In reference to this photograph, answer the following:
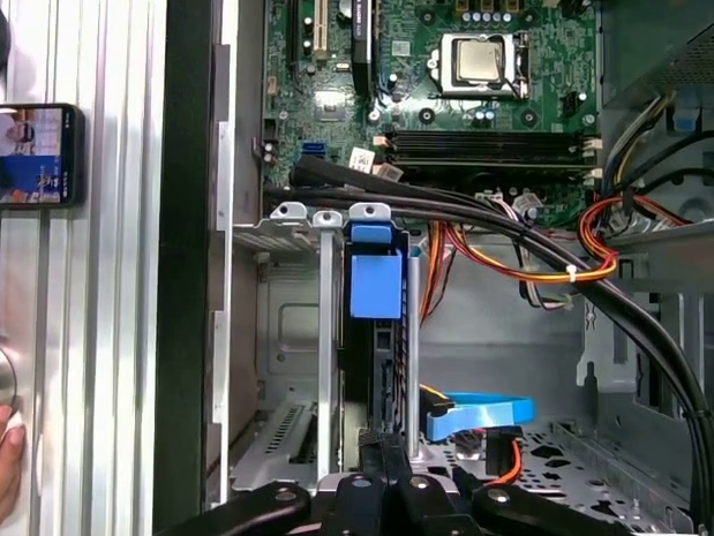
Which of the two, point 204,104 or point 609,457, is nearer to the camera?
point 204,104

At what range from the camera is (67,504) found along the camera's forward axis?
34.2cm

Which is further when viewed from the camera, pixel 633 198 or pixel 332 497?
pixel 633 198

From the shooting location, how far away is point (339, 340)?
19.9 cm

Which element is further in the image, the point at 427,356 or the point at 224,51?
the point at 427,356

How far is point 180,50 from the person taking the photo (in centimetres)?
17.8

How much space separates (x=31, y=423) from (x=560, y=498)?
373mm

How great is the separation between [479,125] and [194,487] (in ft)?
0.95

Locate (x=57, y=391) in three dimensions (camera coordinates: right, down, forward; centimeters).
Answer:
(-23.2, 9.5, 34.7)

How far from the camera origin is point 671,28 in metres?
0.27

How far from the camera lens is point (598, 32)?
344mm

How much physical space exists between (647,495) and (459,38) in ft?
1.00

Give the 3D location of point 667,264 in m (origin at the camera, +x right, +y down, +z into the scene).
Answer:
(0.174, -0.002, 0.255)

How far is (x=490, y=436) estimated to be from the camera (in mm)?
201

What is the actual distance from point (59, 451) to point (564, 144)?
44.2 cm

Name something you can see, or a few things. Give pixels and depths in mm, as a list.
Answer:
- dark strip (383,353): 193 mm

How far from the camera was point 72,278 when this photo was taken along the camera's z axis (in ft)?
1.15

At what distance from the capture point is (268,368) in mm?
339
